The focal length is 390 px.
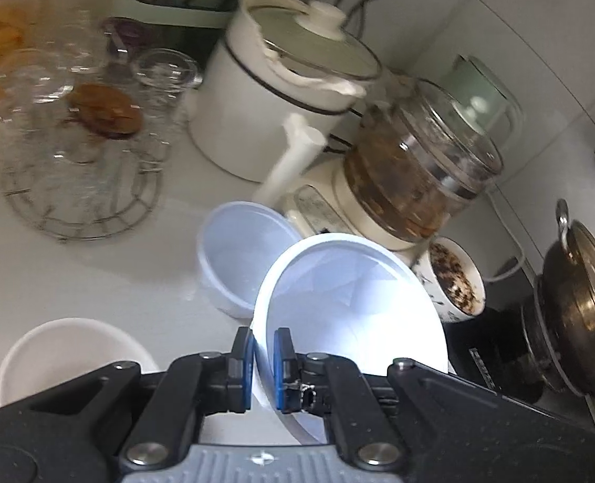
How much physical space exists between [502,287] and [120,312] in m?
0.684

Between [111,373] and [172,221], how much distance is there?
320mm

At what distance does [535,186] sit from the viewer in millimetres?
846

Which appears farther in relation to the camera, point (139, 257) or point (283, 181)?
point (283, 181)

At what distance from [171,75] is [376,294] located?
0.253m

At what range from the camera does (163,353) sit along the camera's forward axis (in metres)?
0.311

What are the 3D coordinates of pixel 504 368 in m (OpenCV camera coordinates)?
(0.345, 0.206, 0.561)

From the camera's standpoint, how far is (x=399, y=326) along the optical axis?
0.214 m

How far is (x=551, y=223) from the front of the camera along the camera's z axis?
82.9cm

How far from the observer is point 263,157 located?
0.441m

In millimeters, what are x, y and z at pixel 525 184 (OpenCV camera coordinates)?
(574, -141, 862)

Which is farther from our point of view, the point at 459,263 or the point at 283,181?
the point at 459,263

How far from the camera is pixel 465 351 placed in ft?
1.722

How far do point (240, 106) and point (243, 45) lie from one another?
2.61 inches

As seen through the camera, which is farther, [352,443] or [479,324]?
[479,324]

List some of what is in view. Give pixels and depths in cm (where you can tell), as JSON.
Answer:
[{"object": "counter", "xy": [29, 274], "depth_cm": 27.7}, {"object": "large white bowl", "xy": [348, 314], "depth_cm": 22.0}, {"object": "wire rack", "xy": [81, 190]}]

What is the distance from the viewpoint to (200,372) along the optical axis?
0.312 ft

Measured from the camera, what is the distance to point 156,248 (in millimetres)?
362
